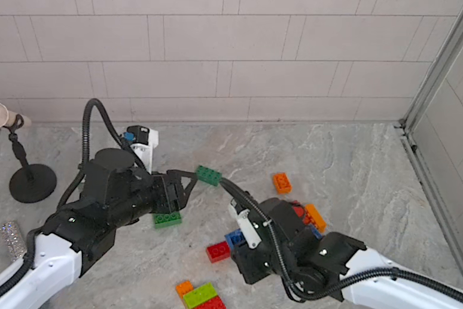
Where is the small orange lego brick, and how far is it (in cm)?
(283, 186), 106.4 cm
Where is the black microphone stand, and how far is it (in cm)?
(33, 183), 106.6 cm
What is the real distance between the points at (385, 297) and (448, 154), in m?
0.716
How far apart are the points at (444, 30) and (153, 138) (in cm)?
77.1
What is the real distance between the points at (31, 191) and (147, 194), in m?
0.473
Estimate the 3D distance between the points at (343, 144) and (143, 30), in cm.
59.5
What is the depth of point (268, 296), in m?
0.905
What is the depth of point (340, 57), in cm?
109.7
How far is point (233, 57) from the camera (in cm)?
110.0
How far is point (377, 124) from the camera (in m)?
1.210
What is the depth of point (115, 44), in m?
1.060
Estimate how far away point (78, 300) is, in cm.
89.0
